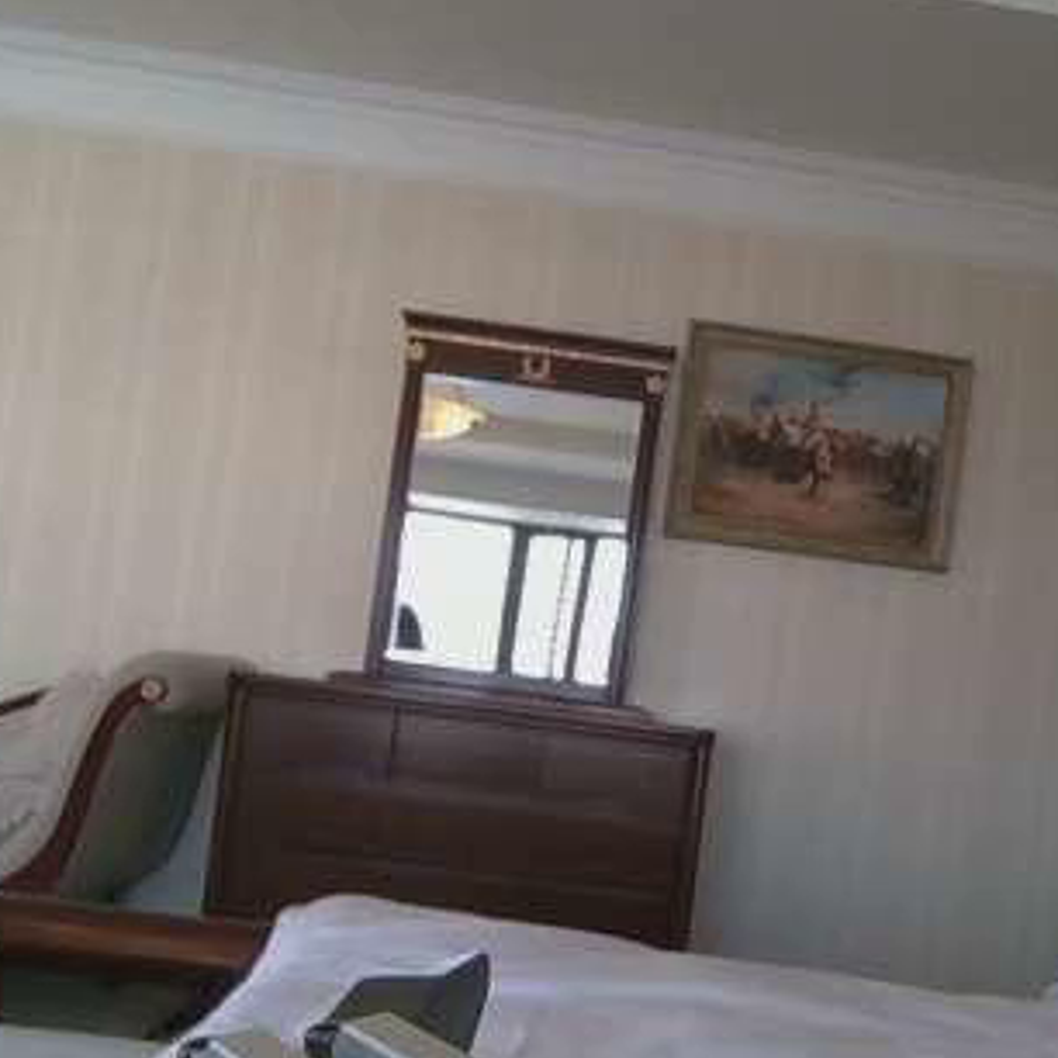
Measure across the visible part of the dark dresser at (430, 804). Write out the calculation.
Physical size ≈ 113.5 cm
Edge pixels: (218, 790), (701, 824)
Size in the image = √((701 - 218)² + (824 - 790)²) = 484 px
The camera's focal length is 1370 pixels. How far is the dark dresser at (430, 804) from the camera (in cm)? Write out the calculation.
Distance = focal length · physical size / size in the image = 1370 · 113.5 / 484 = 321.3 cm
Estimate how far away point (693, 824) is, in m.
3.264
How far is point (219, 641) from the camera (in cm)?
364.2
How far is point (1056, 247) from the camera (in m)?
3.823
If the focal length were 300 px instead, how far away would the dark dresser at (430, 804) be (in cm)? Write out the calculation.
Distance = focal length · physical size / size in the image = 300 · 113.5 / 484 = 70.4 cm
